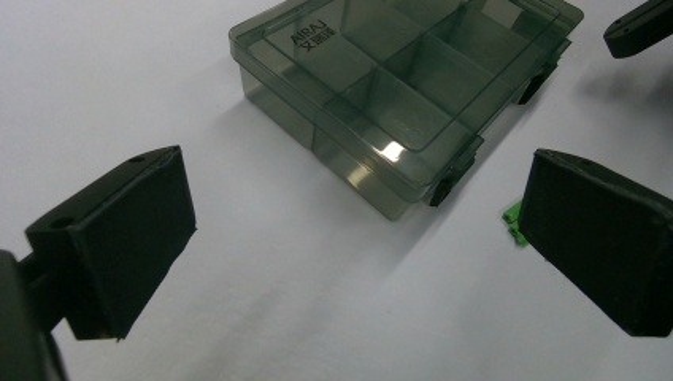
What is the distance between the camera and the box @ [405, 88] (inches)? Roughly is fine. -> 7 in.
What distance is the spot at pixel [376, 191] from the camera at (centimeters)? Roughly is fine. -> 18 cm.
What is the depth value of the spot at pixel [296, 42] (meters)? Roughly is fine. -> 0.19 m.
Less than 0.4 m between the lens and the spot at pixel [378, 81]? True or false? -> True.
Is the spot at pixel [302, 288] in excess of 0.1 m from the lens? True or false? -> True.
